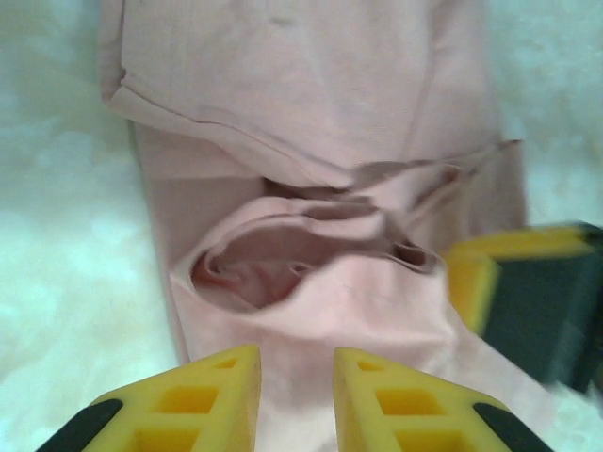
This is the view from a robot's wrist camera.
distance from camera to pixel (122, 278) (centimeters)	15.5
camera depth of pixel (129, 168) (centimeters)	15.7
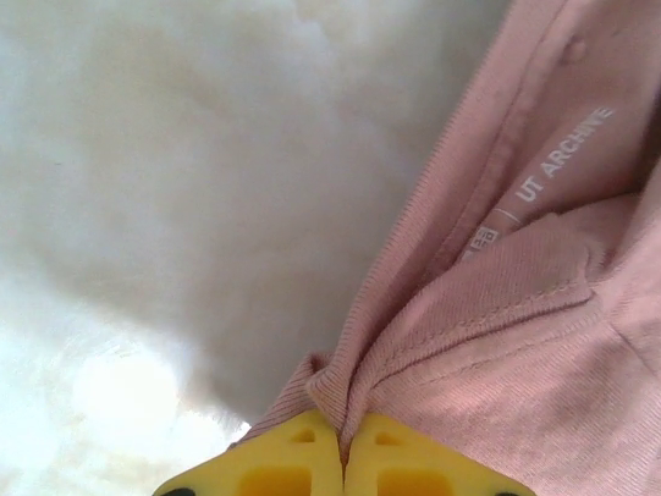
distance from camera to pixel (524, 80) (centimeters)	10.5
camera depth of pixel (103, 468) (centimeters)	11.8
